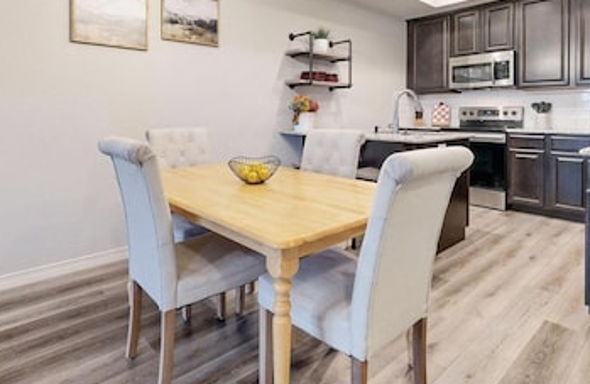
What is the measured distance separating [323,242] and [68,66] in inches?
91.5

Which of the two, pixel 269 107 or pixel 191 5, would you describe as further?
pixel 269 107

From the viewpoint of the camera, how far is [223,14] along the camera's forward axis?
3358mm

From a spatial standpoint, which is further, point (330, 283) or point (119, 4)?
point (119, 4)

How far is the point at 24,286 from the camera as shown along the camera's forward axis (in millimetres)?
2590

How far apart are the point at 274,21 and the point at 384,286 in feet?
10.5

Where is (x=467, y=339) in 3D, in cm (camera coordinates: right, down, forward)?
(83, 70, 196)

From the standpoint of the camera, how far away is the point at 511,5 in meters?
4.36

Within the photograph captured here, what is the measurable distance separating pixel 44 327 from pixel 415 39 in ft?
16.7

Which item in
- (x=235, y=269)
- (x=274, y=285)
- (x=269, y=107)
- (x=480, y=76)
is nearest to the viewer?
(x=274, y=285)

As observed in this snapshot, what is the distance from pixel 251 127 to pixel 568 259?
9.10ft

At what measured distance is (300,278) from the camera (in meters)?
1.47

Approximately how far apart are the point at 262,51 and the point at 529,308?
293 cm

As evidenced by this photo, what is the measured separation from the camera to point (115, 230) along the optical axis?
3006mm

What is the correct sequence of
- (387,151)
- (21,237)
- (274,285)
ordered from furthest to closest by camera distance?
1. (387,151)
2. (21,237)
3. (274,285)

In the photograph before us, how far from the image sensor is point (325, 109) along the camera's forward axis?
4371 mm

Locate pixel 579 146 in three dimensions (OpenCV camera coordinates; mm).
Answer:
(2786, -466, 3826)

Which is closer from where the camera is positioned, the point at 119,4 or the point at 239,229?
the point at 239,229

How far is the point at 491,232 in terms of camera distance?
3.60 m

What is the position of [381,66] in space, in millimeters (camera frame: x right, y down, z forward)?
(1116, -1635, 4987)

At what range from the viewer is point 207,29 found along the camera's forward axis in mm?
3255

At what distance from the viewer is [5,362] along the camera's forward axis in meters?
1.80

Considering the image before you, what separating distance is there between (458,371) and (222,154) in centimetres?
252
